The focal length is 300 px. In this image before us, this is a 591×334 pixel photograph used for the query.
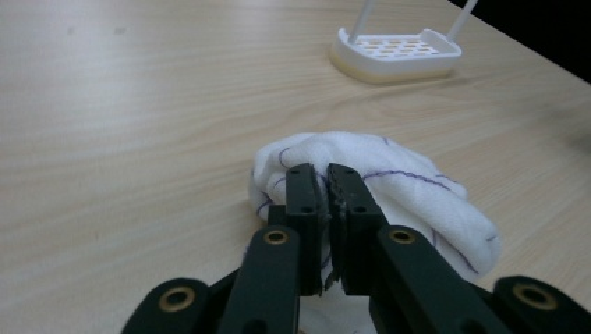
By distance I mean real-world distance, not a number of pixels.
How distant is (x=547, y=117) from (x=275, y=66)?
1.050 ft

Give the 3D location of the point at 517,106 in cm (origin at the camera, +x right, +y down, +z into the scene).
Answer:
(25.5, -7.0, 34.5)

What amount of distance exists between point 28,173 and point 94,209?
0.037 metres

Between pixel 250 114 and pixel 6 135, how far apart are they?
0.431ft

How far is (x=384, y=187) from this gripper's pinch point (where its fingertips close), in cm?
2.7

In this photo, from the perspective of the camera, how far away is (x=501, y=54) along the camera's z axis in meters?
0.460

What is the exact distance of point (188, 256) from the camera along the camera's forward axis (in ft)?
0.446

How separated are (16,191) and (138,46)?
14.2cm

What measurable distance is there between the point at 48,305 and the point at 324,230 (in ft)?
0.355

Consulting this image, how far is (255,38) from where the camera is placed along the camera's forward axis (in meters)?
0.291

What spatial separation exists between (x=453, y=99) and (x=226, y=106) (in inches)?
9.38

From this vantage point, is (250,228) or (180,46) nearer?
(250,228)

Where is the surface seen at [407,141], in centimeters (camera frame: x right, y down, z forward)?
(8.9, -2.1, 24.1)

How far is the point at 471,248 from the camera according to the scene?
4.22 inches

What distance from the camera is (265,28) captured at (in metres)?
0.310

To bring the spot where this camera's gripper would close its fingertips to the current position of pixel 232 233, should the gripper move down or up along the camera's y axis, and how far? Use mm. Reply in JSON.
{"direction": "down", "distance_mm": 25}

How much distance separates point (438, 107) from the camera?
11.55 inches

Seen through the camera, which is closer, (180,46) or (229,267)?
(229,267)

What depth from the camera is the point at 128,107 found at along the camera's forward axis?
0.187 meters

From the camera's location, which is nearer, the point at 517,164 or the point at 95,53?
the point at 95,53

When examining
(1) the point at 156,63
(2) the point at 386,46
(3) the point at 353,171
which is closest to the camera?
(3) the point at 353,171

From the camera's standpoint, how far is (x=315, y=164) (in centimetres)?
12.4

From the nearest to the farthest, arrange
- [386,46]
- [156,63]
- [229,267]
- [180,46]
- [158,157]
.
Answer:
[229,267] < [158,157] < [156,63] < [180,46] < [386,46]

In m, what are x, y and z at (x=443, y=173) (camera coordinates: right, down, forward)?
(0.111, 0.004, 0.226)

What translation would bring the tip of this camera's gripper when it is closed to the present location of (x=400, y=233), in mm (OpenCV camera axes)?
(16, 8, -41)

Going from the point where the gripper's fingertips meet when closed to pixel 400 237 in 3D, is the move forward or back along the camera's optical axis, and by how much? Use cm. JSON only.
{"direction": "back", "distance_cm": 4.1}

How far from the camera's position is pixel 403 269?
6.0 cm
